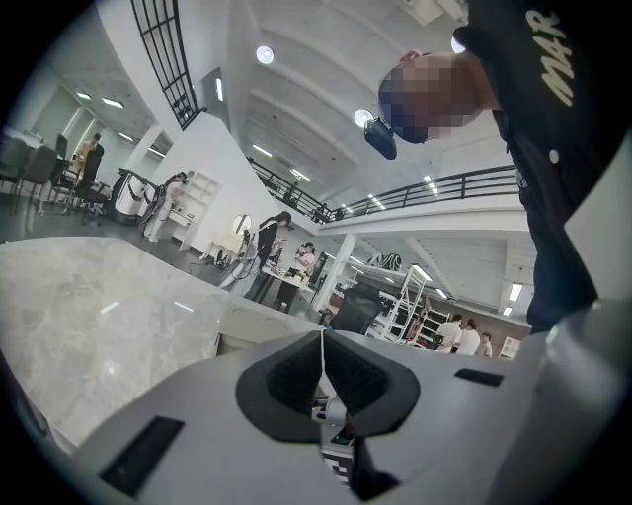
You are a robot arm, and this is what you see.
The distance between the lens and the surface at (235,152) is 3.19 meters.
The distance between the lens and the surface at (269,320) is 0.50 meters.
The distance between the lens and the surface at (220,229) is 3.40 meters.
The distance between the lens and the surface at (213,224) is 3.28 meters.
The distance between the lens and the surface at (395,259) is 2.58 meters.
